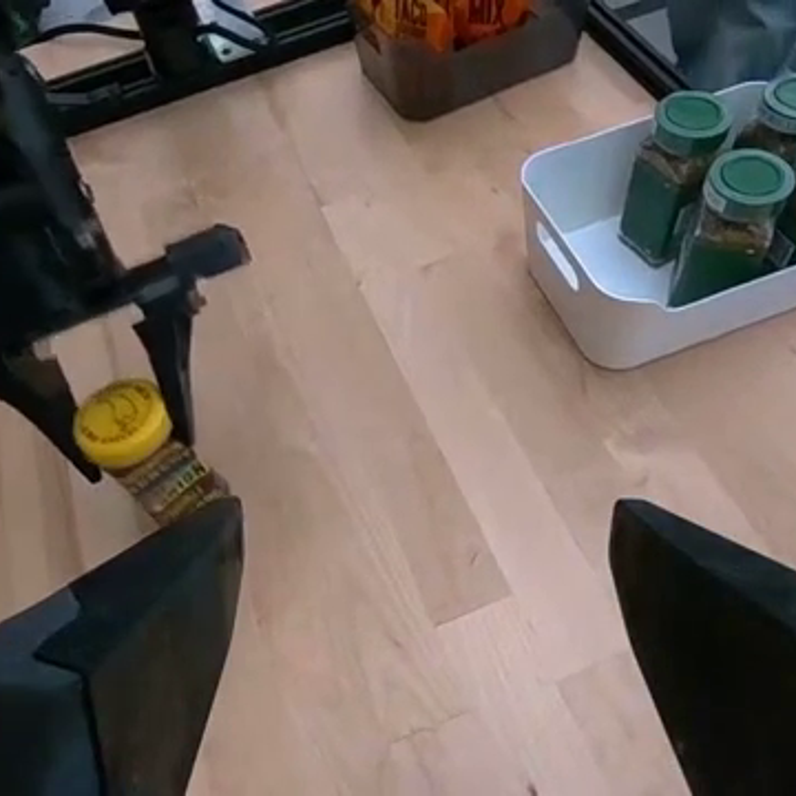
If the yellow-lidded spice jar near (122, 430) is towed to the left on screen, is it being pulled toward the lid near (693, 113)?
no

Nudge the lid a little rightward in the picture: are the yellow-lidded spice jar and the lid then further apart or closer together?
further apart

